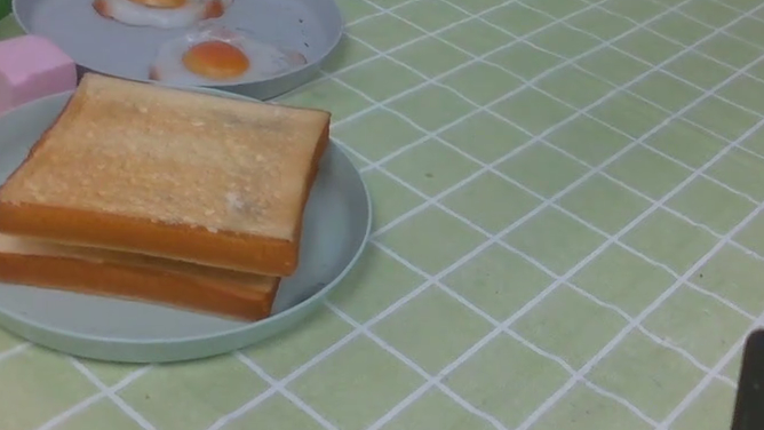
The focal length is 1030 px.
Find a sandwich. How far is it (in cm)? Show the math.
Pixel: (151, 199)
Edge pixels: (14, 172), (302, 218)
Span in the image = √((302 − 14)² + (218 − 172)²) = 292 px
True span ≈ 11.3 cm
Distance = focal length × true span / span in the image = 1030 × 11.3 / 292 = 39.9 cm
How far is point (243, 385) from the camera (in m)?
0.392
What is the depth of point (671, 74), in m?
0.675
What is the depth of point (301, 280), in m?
0.444
